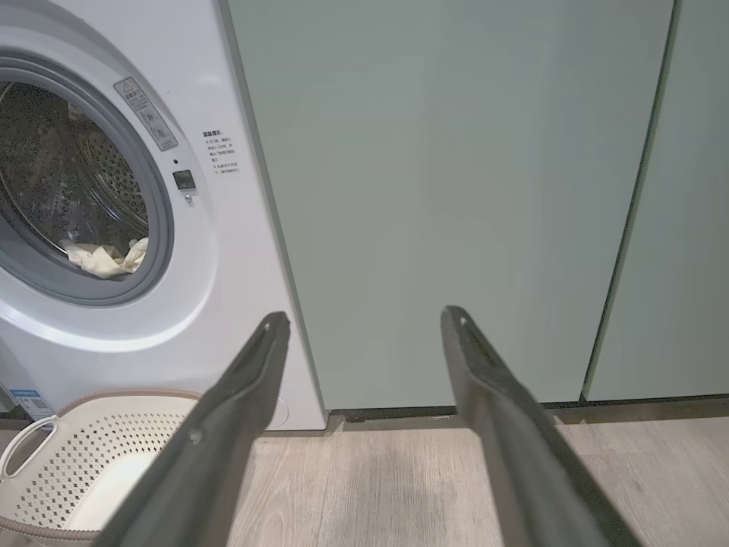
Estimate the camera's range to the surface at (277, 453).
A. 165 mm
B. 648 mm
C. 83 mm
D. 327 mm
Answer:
B. 648 mm
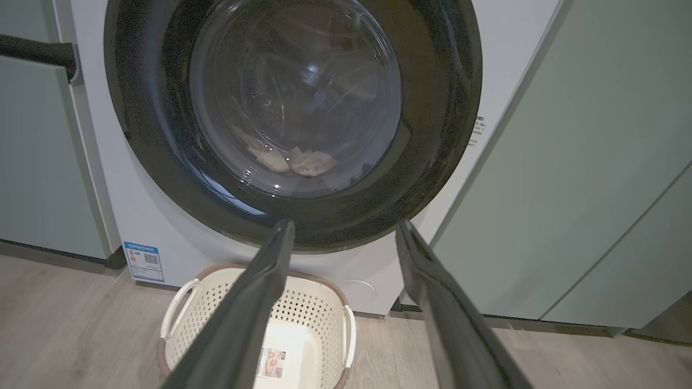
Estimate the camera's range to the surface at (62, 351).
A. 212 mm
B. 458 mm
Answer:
B. 458 mm
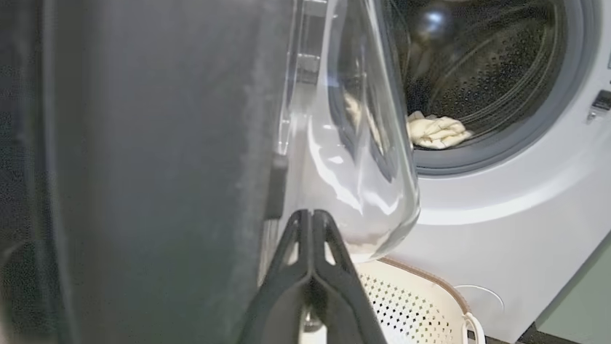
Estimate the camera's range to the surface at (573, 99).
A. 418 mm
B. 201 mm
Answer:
A. 418 mm
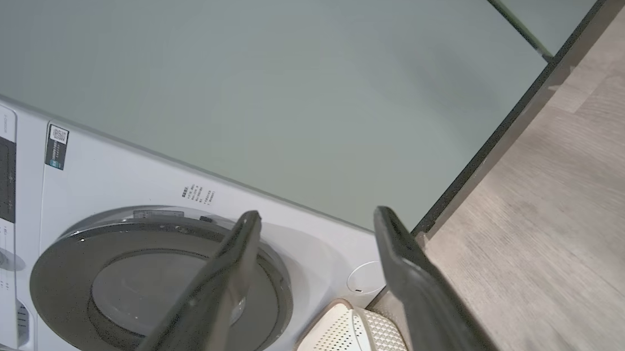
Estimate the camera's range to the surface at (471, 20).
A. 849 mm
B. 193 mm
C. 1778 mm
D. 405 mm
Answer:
D. 405 mm
